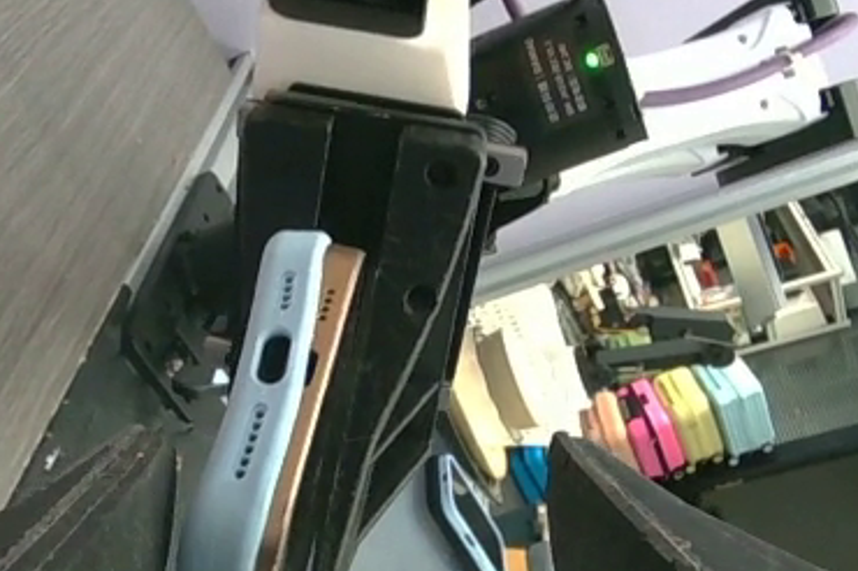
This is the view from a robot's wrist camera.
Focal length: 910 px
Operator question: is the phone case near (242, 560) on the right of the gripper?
No

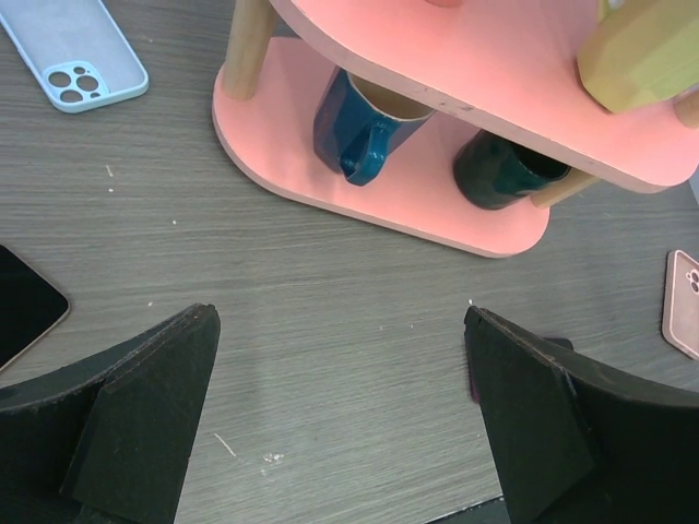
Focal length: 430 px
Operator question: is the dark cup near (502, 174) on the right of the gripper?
Yes

